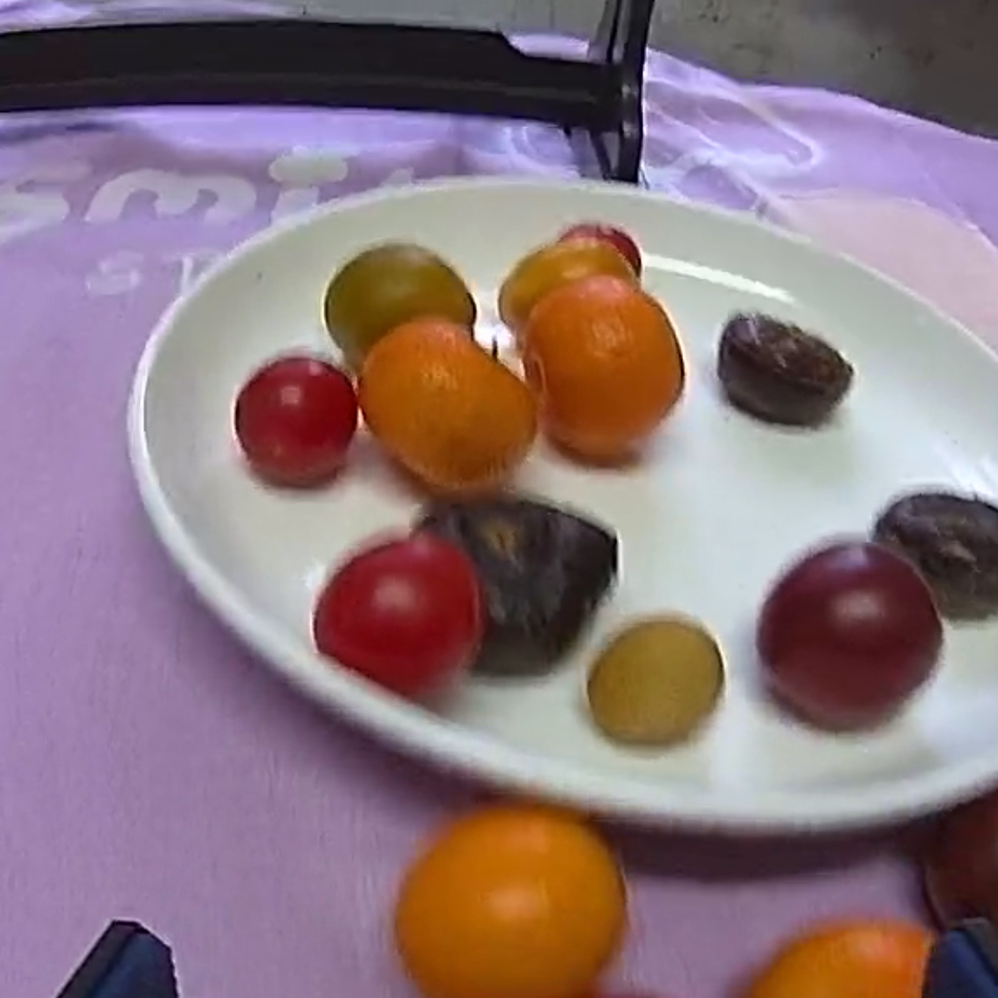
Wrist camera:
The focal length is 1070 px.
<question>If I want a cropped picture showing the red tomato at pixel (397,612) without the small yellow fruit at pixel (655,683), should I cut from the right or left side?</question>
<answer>right</answer>
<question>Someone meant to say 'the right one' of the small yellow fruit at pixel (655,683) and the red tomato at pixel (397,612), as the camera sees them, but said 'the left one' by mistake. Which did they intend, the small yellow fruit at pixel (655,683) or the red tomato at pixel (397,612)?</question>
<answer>the small yellow fruit</answer>
